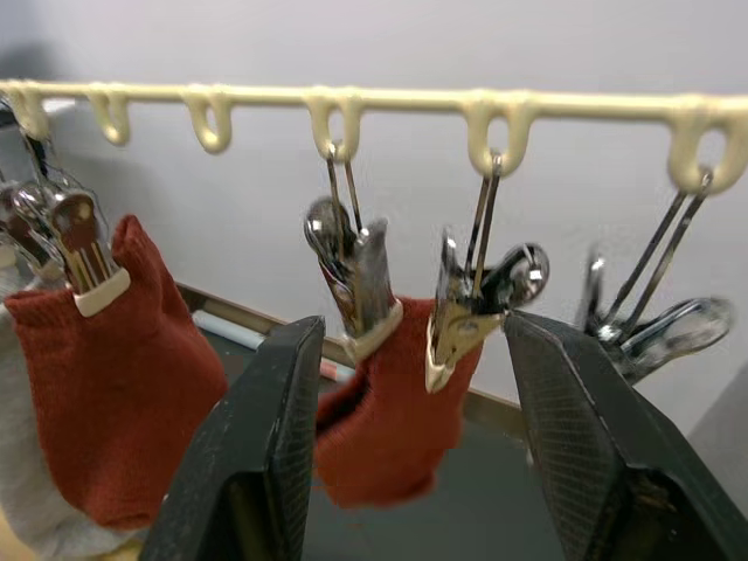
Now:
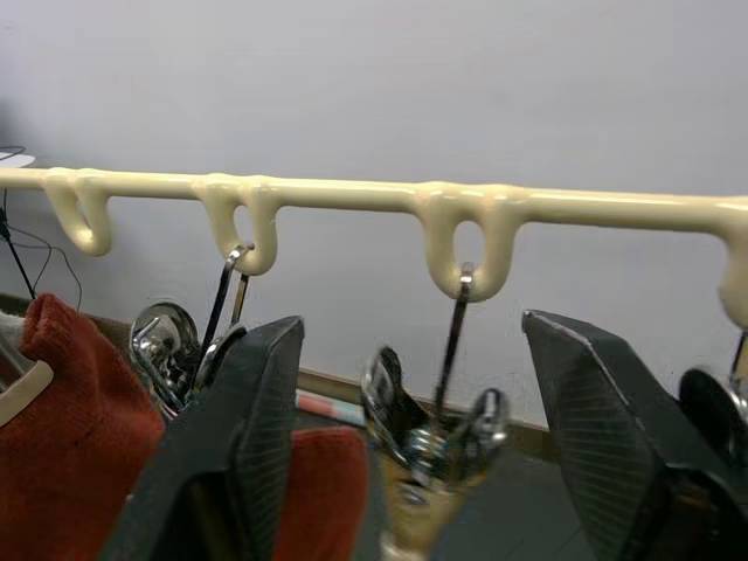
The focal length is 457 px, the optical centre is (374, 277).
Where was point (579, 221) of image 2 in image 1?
moved
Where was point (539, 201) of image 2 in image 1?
moved
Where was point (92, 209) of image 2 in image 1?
moved
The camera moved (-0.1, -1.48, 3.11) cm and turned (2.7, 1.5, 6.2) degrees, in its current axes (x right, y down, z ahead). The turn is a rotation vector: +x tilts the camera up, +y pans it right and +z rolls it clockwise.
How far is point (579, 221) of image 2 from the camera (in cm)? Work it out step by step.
Match in image 1: it moved, so can't triangulate
Depth by eye ~ 10.2 cm
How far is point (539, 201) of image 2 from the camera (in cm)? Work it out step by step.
Match in image 1: it moved, so can't triangulate
Depth by eye ~ 10.4 cm
